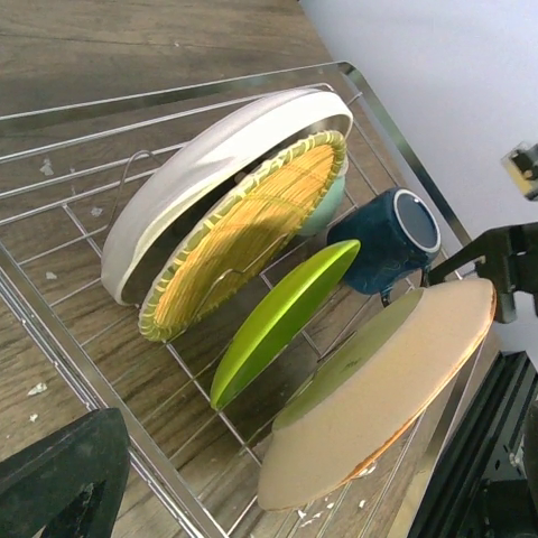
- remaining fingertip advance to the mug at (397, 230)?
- Counting only the direction the gripper points, the mug at (397, 230) is ahead of the jaw tips by 30.5 cm.
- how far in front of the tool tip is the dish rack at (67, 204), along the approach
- Measured along the approach axis, the fingertips are short of the dish rack by 24.0 cm.
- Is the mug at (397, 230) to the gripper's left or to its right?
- For alignment with the mug at (397, 230), the direction of travel is right.
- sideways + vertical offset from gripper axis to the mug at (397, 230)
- To line the gripper up with the mug at (397, 230) in its own frame, it should move 6.6 cm to the right and 6.1 cm down.
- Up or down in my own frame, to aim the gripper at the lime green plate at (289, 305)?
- In the gripper's frame, pointing straight at the lime green plate at (289, 305) requires the gripper to move down.
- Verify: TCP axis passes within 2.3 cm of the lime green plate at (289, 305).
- no
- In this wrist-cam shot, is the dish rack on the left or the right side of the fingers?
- Horizontally, the dish rack is offset from the gripper to the left.
